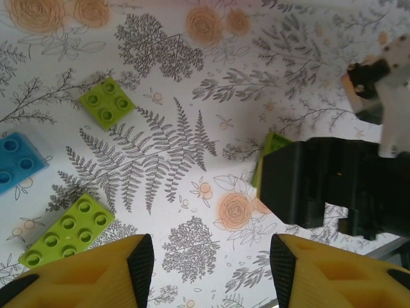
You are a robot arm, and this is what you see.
Give the along-axis distance from the fingertip plane to the blue brick seen at (16, 160). A rough figure will do. 87 mm
The blue brick seen at (16, 160), left or right of the fingertips, and how much? A rough figure will do. 138 mm left
